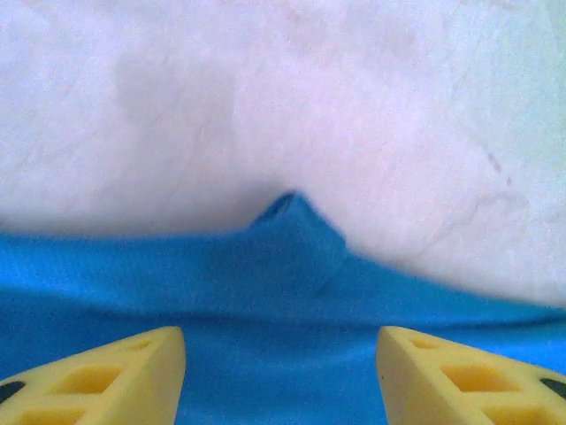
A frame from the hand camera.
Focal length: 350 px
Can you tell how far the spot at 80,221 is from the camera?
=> 9.7 cm
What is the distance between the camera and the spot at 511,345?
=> 14.2 cm
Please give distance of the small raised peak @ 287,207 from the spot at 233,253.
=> 2.2 cm
